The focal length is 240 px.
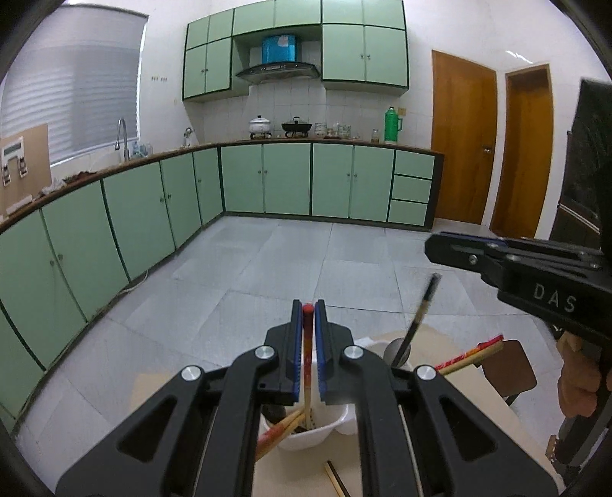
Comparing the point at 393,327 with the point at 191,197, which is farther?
the point at 191,197

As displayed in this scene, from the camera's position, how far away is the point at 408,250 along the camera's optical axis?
1.708 metres

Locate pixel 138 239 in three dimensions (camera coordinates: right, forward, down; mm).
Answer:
(-1071, 1204, -72)

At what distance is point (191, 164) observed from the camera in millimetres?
1667

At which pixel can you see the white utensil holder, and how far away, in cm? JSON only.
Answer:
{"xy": [306, 436], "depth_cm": 14.6}

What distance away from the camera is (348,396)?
62 millimetres

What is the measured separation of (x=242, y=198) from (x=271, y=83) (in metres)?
1.363

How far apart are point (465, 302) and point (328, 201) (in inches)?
56.14

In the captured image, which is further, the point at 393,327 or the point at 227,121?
the point at 227,121

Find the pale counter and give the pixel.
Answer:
(298, 478)

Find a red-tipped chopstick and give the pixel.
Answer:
(307,367)

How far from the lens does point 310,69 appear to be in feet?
5.384

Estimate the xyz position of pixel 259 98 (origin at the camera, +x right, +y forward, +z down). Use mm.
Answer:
(-545, 2208, -1710)

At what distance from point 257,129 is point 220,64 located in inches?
34.09

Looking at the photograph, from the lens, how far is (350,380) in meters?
0.067

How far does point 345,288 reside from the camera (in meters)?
1.304

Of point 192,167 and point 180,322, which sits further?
point 192,167

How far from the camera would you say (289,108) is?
87.17 inches

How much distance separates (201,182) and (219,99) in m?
1.275

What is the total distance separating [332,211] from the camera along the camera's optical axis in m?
2.143
